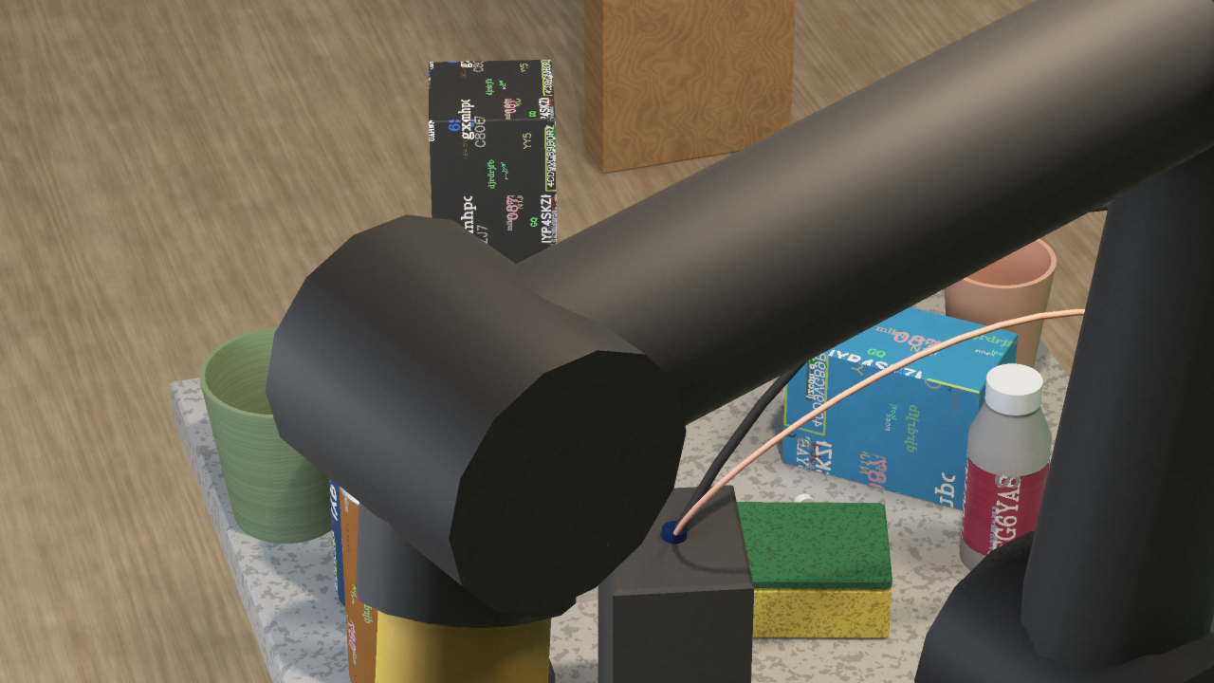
depth from camera for the bottle at (1004, 463)
Report lengths in feet. Round it. Don't use digits.
=> six feet
How far into the scene is the point at (378, 520), counting from the camera (feet)? Round it. Don't use digits.
=> four feet
Determine whether the sponge at (818, 568) is located at a distance greater than 11 feet from the camera. Answer yes or no.
=> no
